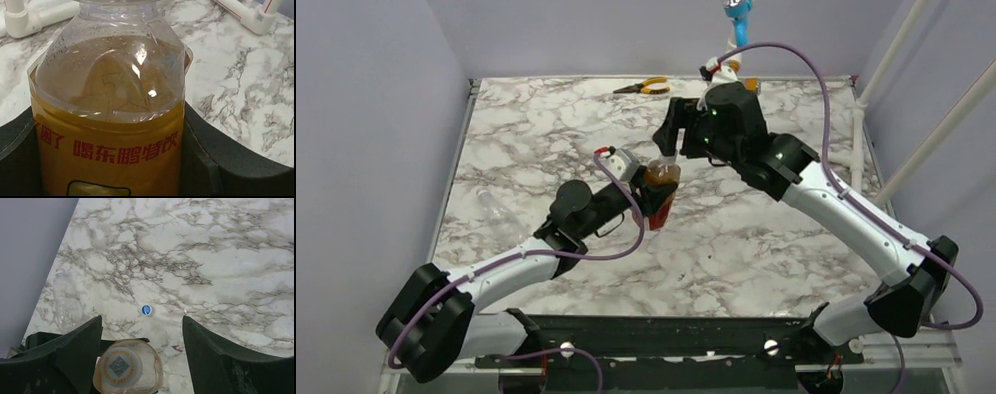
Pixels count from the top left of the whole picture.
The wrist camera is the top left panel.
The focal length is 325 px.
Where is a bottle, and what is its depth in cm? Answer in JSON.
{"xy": [110, 132], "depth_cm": 8.9}
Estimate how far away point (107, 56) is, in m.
0.093
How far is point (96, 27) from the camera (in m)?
0.096
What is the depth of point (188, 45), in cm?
54.0
